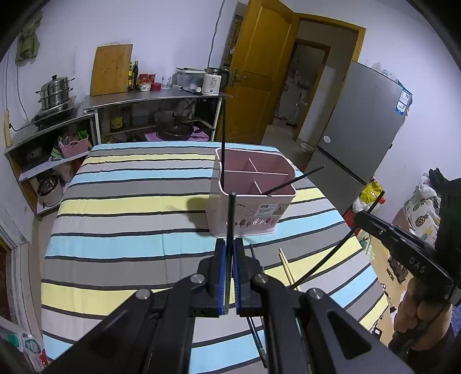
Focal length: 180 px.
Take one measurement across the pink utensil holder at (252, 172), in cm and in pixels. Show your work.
Actual size ≈ 16.7 cm
Edges: (248, 235), (254, 150)
Apparent size = sqrt((254 - 248)^2 + (235 - 150)^2) = 85 px
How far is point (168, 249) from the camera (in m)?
0.289
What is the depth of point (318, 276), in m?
0.307
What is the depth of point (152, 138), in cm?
132.9
